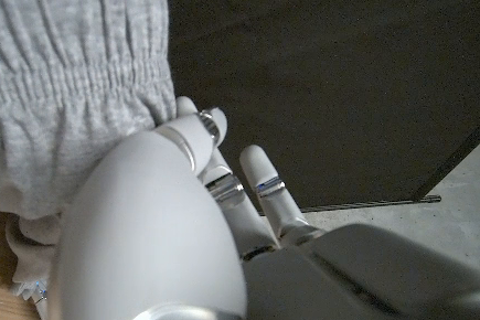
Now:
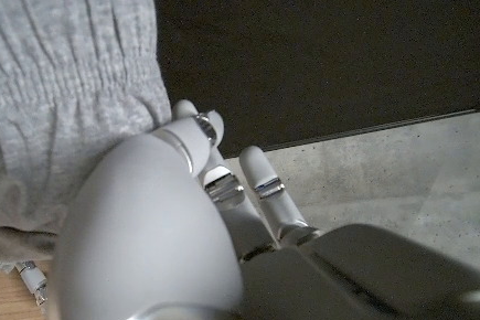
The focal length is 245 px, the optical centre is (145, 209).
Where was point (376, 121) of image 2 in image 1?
[339, 201]
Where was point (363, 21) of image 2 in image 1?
[324, 120]
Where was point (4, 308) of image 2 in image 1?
[12, 319]
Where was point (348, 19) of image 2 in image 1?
[313, 117]
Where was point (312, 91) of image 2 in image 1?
[288, 168]
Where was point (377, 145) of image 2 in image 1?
[341, 222]
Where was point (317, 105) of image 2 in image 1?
[291, 181]
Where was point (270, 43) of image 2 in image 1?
[256, 126]
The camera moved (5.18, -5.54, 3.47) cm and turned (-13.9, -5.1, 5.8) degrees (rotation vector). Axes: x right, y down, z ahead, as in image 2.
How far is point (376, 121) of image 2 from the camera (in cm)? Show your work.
Same point in image 1: (339, 201)
Lens distortion: small, but non-square pixels can throw off triangulation
Estimated depth: about 69.1 cm
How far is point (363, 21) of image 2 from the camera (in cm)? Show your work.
Same point in image 1: (324, 120)
Lens distortion: small, but non-square pixels can throw off triangulation
Estimated depth: about 42.8 cm
